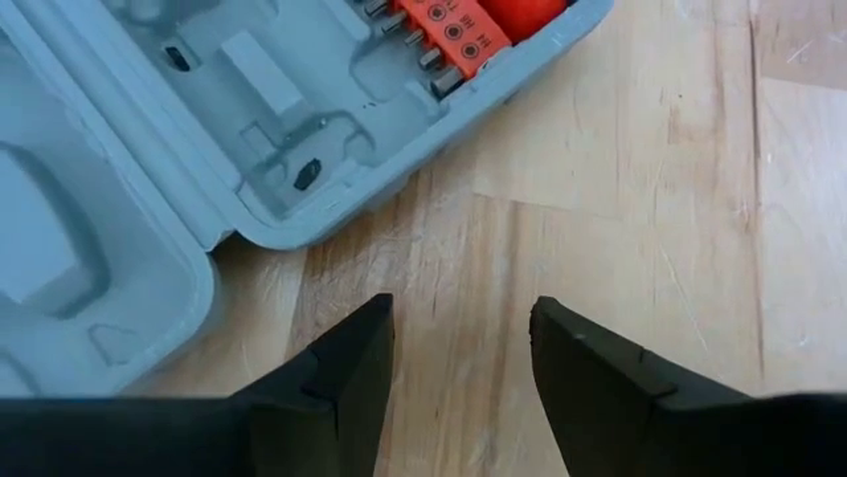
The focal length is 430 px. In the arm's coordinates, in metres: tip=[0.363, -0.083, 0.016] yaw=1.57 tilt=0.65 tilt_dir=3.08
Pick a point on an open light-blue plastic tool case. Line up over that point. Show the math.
Open light-blue plastic tool case: at (197, 158)
Spot straight below the gripper: (460, 323)
Error right in the image: about -0.066 m
Error up in the image: about 0.035 m
Image right, in the arm's axes = (cos(yaw), sin(yaw)) = (cos(1.57), sin(1.57)) = (0.001, 1.000)
Image up, in the arm's axes = (-sin(yaw), cos(yaw)) = (-1.000, 0.001)
Move = error right * image right + error up * image up = -0.066 * (0.001, 1.000) + 0.035 * (-1.000, 0.001) = (-0.035, -0.066) m
Goal = tip + move = (0.363, -0.083) + (-0.035, -0.066) = (0.328, -0.149) m
Length of the move = sqrt((-0.035)^2 + (-0.066)^2) = 0.075 m
Already lined up (within 0.02 m)? 0.075 >= 0.02, so no
